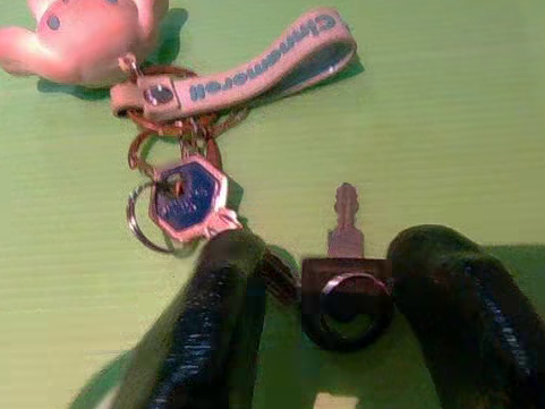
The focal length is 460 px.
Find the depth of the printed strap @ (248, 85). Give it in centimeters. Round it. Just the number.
13

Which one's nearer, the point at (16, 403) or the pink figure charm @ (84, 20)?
point at (16, 403)

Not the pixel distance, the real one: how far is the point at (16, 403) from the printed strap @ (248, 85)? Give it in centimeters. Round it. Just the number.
10

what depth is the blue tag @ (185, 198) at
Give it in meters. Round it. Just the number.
0.12

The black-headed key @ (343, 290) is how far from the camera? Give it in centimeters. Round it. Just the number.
10

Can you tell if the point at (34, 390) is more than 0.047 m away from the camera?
yes

